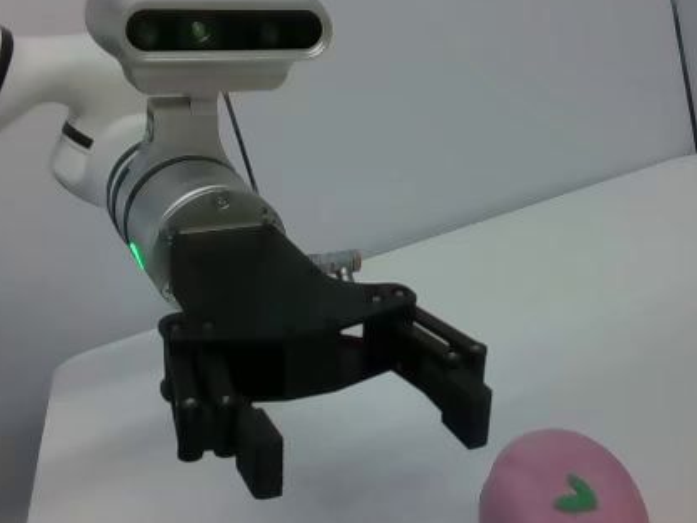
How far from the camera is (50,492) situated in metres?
0.60

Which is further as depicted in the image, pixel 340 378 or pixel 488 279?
pixel 488 279

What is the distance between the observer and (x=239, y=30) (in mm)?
384

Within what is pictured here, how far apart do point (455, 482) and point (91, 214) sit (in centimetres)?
44.3

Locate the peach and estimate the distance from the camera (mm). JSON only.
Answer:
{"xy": [565, 517], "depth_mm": 375}

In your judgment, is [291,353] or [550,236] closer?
[291,353]

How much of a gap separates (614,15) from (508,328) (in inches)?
14.13

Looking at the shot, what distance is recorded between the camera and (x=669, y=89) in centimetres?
88.9

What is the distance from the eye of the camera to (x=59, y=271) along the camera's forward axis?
0.82 meters

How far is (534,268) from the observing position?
73.6cm

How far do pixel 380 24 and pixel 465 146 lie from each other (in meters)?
0.13

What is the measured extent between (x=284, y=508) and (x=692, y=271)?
12.45 inches

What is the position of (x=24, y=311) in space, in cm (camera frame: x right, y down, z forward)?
(-25.6, 4.0, 82.3)

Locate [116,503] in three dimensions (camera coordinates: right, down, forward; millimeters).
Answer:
(-125, 131, 557)

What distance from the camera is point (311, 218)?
0.85m

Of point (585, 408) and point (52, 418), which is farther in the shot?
point (52, 418)

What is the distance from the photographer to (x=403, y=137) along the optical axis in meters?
0.85

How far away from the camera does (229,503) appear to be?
1.714ft
